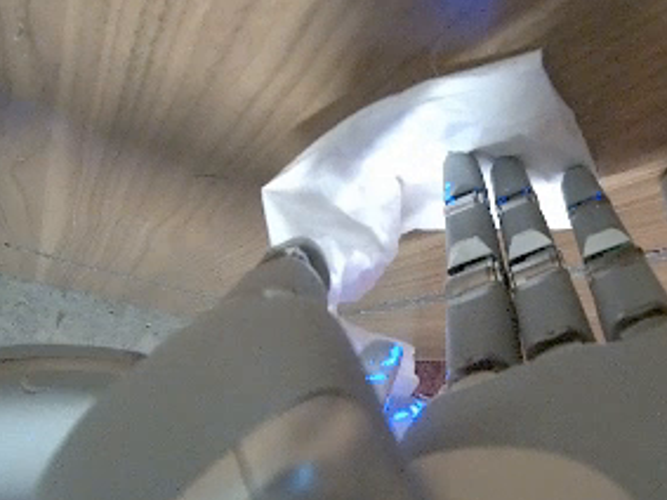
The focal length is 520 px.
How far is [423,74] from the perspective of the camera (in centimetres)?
14.8

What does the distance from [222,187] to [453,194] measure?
156 millimetres

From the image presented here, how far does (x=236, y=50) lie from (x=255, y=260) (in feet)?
0.740

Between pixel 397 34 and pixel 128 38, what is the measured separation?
0.287 feet

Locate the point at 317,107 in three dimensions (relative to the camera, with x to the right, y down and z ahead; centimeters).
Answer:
(-0.4, -4.4, 18.3)

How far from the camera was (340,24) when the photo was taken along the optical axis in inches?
5.66

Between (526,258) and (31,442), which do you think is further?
(31,442)

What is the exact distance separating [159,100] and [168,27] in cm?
4.7

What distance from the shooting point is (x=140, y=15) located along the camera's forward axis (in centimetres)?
16.8

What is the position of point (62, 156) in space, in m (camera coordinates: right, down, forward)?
(-0.123, -0.042, 0.295)

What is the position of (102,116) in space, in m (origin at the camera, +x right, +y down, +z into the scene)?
(-0.087, -0.049, 0.238)

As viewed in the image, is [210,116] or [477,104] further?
[210,116]

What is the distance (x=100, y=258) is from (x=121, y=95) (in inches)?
12.02

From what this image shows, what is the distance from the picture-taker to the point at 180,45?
176 millimetres

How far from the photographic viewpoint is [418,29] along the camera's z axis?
134mm

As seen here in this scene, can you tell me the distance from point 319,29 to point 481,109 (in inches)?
1.94

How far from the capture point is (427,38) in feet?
0.448

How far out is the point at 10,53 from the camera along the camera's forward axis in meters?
0.211

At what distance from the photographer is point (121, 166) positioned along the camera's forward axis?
0.942 feet

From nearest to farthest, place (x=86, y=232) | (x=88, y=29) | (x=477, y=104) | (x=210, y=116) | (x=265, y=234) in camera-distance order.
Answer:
(x=477, y=104), (x=88, y=29), (x=210, y=116), (x=265, y=234), (x=86, y=232)

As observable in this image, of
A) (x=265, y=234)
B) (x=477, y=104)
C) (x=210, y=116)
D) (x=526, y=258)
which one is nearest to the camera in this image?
(x=526, y=258)

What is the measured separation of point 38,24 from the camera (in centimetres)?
18.9

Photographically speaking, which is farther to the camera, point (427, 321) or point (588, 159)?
point (427, 321)
